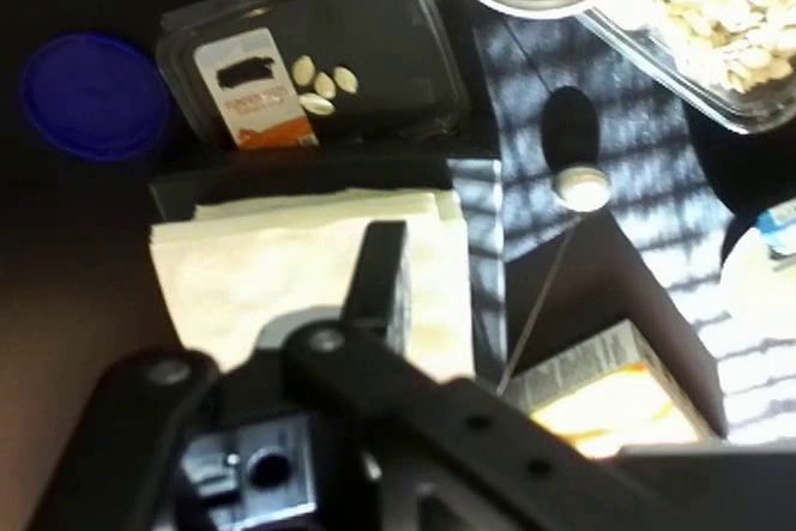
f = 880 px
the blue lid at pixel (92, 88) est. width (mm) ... 91
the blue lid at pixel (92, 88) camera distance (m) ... 0.556
